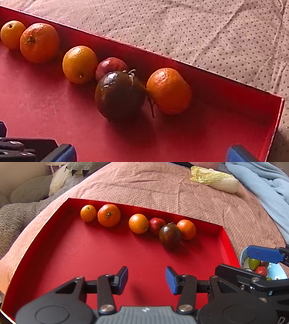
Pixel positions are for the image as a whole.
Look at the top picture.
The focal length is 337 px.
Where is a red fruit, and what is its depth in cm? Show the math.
Location: (110, 66)
Endpoints: (95, 72), (124, 61)
Size in the image = sqrt((124 - 95)**2 + (72 - 61)**2) = 31 px
Real size ~ 2.6 cm
Distance = focal length * real size / size in the image = 337 * 2.6 / 31 = 28.3 cm
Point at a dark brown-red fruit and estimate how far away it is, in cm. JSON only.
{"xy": [120, 95], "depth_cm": 25.7}
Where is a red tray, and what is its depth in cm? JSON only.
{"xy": [45, 115], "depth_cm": 28.1}
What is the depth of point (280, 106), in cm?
24.4
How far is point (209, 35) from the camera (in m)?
0.363
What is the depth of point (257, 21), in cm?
37.6
